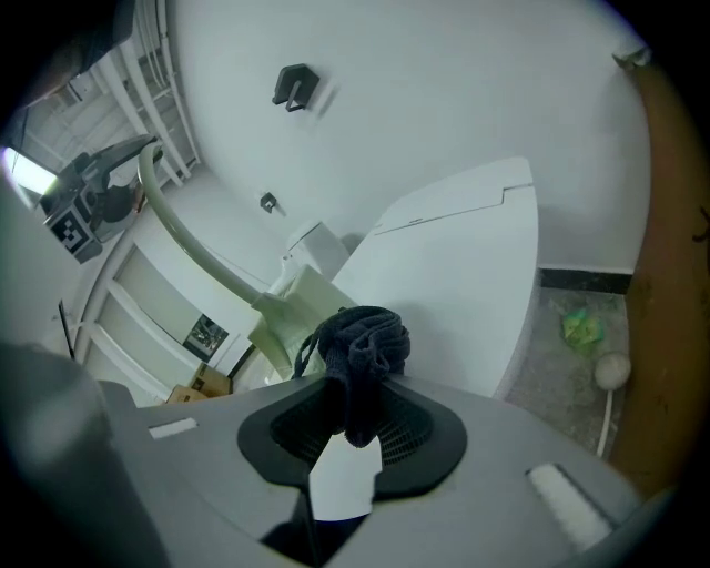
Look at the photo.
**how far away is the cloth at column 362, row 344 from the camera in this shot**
Estimated at 10 cm.

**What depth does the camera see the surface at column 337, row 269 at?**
Looks like 91 cm.

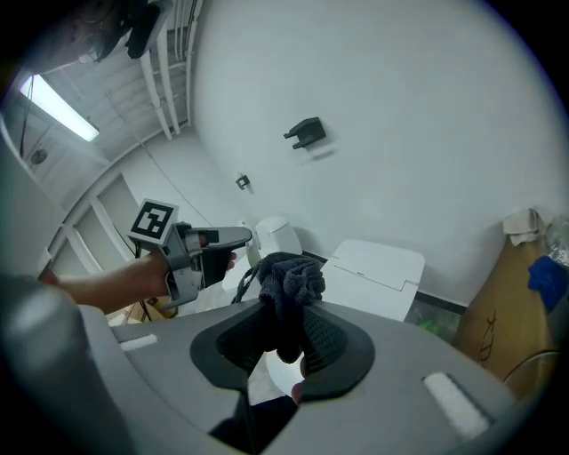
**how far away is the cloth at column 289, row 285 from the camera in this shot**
Estimated at 9 cm.

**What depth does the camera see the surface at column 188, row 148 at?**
Looks like 196 cm.

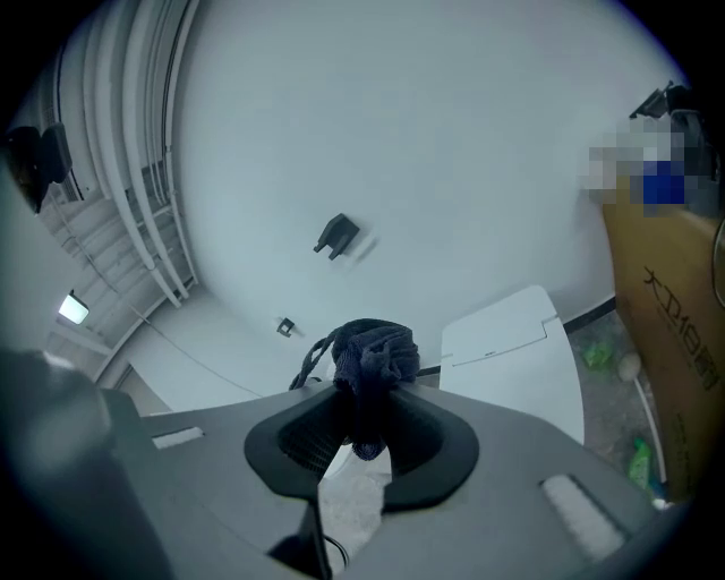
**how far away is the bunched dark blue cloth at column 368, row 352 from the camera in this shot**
Estimated at 10 cm.

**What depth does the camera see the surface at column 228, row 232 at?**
Looks like 100 cm.

